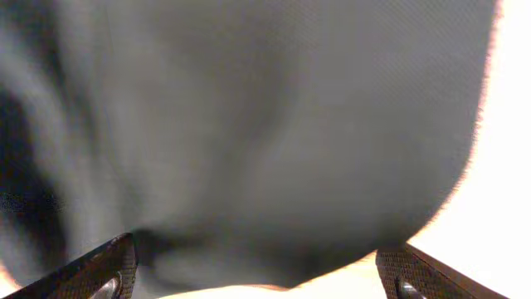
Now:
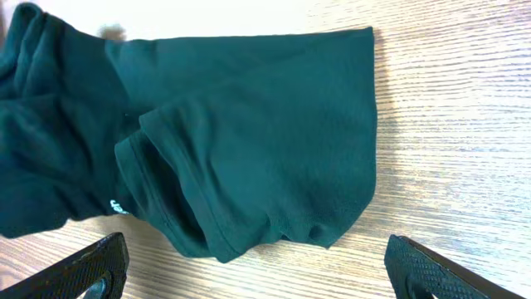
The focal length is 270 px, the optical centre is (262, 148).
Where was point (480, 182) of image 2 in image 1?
out of view
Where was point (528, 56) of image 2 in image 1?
out of view
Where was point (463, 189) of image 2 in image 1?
out of view
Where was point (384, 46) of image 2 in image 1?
out of view
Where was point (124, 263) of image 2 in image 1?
on the gripper
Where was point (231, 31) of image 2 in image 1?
out of view
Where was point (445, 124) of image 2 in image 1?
out of view
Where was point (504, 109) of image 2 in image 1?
out of view
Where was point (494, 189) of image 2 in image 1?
out of view
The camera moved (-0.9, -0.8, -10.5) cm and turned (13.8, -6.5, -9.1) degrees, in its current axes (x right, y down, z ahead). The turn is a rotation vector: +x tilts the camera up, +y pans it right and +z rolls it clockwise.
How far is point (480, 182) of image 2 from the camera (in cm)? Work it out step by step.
In image 1: out of view, so can't triangulate
Depth by eye ~ 16.3 cm
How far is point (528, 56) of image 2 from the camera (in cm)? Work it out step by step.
In image 1: out of view, so can't triangulate
Depth by eye ~ 14.8 cm
